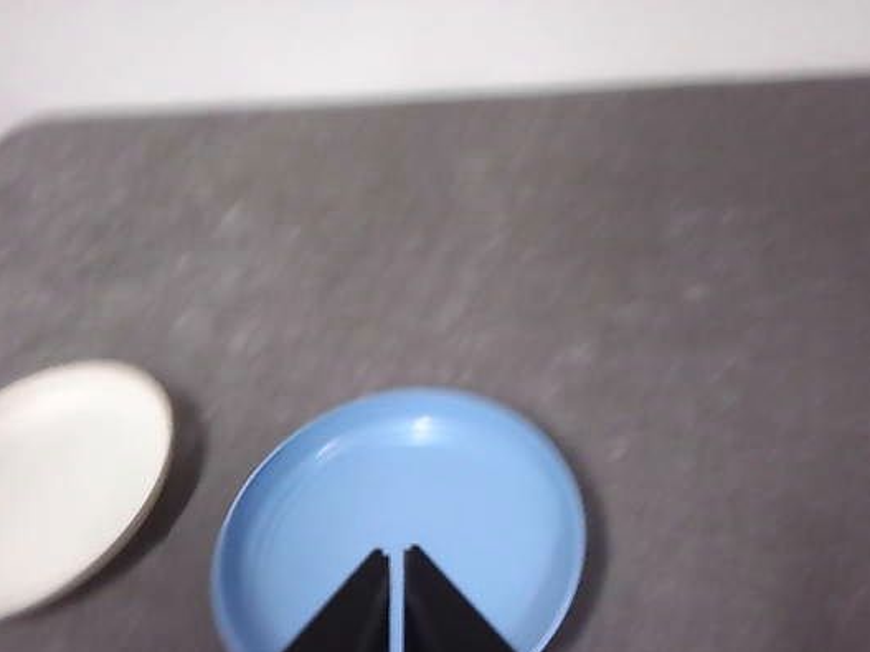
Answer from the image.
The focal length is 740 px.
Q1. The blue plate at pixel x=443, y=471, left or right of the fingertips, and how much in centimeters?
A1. right: 2.9 cm

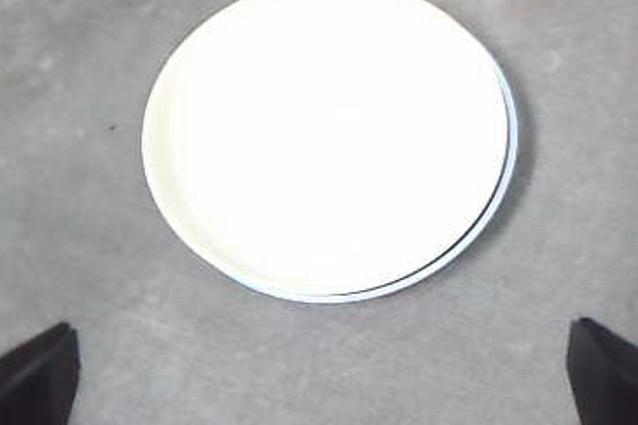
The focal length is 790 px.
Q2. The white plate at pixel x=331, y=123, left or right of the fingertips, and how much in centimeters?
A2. right: 0.5 cm

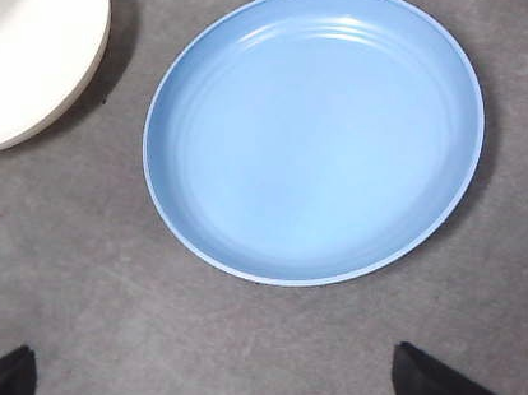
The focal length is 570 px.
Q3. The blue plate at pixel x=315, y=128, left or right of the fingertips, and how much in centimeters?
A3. right: 6.4 cm

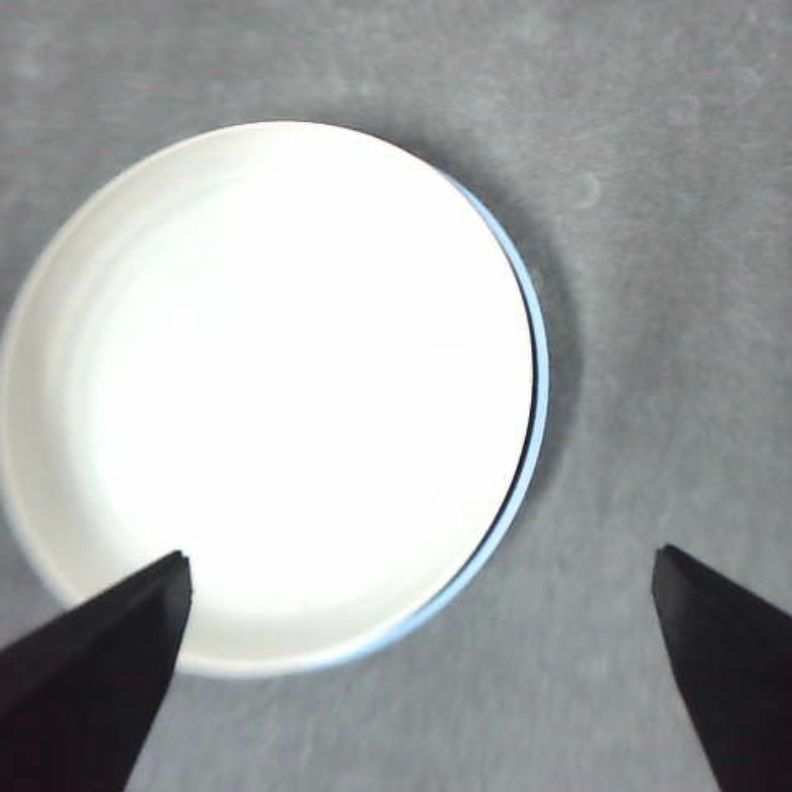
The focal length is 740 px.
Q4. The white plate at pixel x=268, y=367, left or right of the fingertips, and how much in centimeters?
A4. left: 6.4 cm

